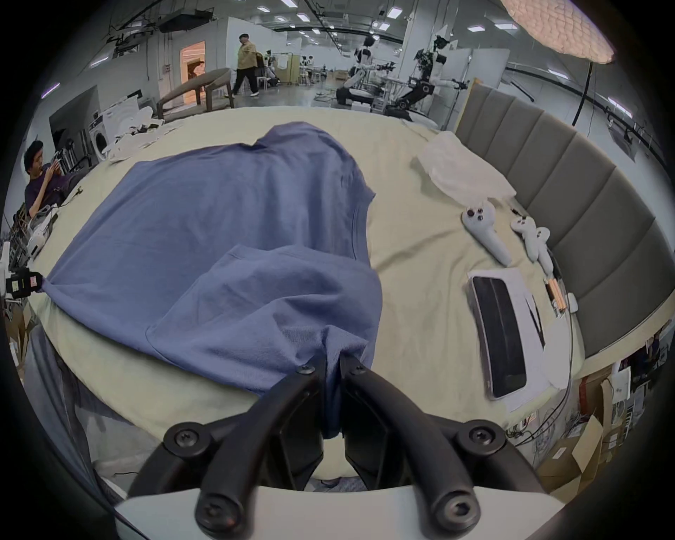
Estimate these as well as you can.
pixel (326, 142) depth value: 41.2 centimeters
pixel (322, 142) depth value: 41.5 centimeters
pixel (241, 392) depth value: 13.7 centimeters
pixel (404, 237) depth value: 27.3 centimeters
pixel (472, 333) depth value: 19.9 centimeters
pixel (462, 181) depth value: 34.5 centimeters
